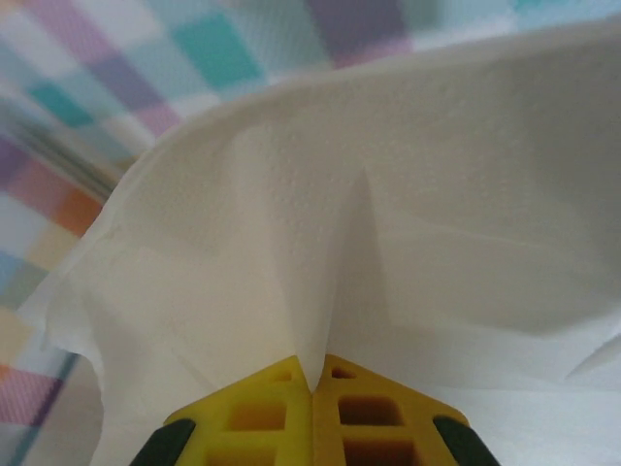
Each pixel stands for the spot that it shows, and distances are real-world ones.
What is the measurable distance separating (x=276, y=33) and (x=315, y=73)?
6.0 centimetres

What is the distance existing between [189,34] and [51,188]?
0.507 m

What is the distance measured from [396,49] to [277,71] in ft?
0.457

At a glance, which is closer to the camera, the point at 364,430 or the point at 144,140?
the point at 364,430

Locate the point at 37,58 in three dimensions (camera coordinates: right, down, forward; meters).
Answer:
(-0.378, -0.247, 0.532)

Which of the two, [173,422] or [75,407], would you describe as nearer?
[173,422]

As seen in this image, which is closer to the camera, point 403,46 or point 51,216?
point 403,46

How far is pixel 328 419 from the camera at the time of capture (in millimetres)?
63

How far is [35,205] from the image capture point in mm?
722

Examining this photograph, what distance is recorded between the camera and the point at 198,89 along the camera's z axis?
19.83 inches

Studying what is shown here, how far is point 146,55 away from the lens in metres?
0.475

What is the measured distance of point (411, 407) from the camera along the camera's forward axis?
0.221 ft

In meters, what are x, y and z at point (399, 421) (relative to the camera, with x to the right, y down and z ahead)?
(0.017, 0.034, 0.068)

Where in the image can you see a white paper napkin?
(388, 214)

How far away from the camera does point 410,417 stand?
0.211 ft

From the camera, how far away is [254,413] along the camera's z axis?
72mm

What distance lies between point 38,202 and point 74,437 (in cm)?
43.0

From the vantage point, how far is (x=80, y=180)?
30.57 inches
